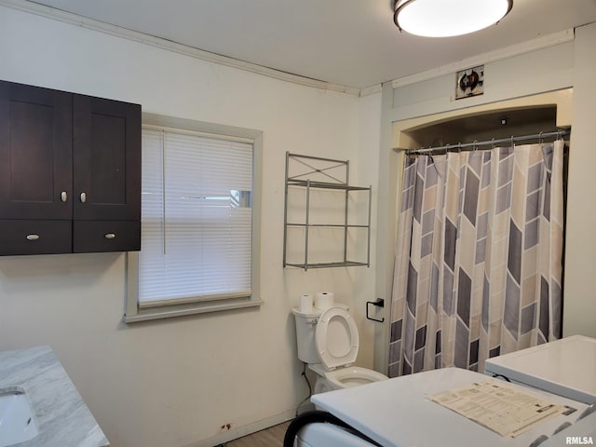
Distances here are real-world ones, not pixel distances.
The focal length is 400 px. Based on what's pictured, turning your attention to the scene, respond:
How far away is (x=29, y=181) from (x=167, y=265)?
2.86ft

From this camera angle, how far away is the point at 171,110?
7.83ft

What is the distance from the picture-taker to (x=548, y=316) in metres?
2.24

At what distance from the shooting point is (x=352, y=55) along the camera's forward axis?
8.31 feet

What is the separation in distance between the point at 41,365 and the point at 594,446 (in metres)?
1.86

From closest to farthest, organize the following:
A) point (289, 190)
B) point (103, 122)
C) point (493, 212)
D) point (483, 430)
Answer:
point (483, 430) → point (103, 122) → point (493, 212) → point (289, 190)

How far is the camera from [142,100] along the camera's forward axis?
2293 mm

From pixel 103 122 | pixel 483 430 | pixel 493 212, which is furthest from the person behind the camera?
pixel 493 212

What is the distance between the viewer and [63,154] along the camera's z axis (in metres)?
1.86

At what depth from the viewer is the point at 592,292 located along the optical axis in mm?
2016

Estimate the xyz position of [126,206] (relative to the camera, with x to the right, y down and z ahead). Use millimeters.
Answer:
(-877, -88, 2033)

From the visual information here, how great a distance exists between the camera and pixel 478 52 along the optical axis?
246 cm

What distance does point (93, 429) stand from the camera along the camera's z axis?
44.5 inches

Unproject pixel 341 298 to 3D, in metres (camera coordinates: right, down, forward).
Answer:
(0.35, 0.61, 3.25)

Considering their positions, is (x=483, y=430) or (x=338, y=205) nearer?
(x=483, y=430)

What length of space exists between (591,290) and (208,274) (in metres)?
2.14

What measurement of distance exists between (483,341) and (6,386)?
8.06ft

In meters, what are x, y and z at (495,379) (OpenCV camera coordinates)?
(0.73, 0.57, 1.46)

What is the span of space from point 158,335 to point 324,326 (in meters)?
1.09

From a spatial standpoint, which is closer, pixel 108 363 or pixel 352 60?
pixel 108 363

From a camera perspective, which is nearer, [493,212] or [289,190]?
[493,212]

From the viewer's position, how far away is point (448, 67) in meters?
2.68

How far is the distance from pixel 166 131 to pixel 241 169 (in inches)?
21.5
